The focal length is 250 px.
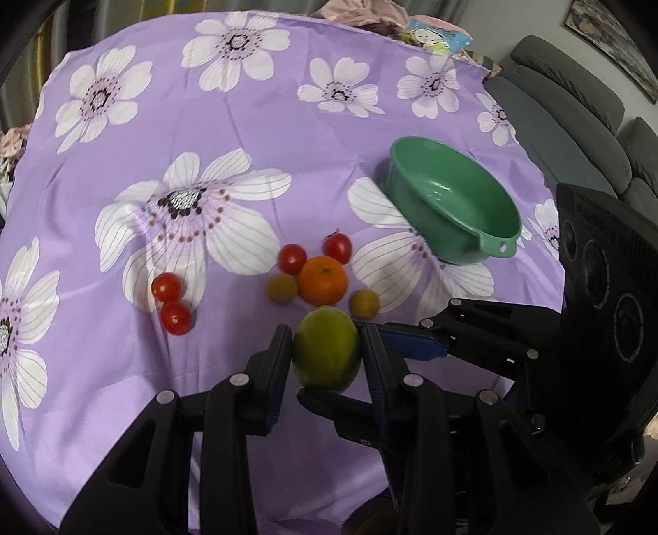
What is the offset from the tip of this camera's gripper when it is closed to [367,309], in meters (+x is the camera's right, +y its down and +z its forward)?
(0.032, -0.001, 0.079)

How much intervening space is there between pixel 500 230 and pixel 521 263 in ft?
0.360

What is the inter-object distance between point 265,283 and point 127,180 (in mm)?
249

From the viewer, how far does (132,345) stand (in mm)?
132

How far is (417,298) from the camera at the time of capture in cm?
23.8

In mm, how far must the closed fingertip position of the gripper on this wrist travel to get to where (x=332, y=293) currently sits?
72

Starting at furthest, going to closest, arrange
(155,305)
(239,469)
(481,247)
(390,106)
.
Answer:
(390,106)
(481,247)
(155,305)
(239,469)

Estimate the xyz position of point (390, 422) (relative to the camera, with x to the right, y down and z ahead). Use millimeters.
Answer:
(18, 46, 64)

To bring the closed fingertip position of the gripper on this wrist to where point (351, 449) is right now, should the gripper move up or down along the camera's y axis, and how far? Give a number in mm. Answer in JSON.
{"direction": "down", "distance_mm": 98}

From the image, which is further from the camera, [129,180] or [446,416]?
[129,180]

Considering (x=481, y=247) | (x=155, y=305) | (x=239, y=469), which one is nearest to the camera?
(x=239, y=469)

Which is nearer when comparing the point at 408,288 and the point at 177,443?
the point at 177,443

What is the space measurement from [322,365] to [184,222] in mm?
200

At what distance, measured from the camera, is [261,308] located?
0.675ft

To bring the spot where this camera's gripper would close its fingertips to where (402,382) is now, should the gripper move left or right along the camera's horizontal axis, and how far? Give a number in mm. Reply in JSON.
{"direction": "right", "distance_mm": 24}

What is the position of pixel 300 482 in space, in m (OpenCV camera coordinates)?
(-0.020, 0.149, 0.129)

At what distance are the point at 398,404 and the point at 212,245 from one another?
0.218 m

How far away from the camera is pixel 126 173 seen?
24.5 centimetres

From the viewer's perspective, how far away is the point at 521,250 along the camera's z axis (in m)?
0.362

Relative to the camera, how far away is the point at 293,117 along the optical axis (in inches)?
15.88

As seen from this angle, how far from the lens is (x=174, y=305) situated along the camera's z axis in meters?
0.165

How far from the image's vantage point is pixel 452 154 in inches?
13.26

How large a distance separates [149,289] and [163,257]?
0.131 feet

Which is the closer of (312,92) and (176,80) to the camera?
(176,80)

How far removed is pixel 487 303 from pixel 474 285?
0.551ft

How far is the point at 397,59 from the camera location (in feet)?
1.671

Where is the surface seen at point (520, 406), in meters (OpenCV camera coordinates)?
(0.087, 0.062, 0.077)
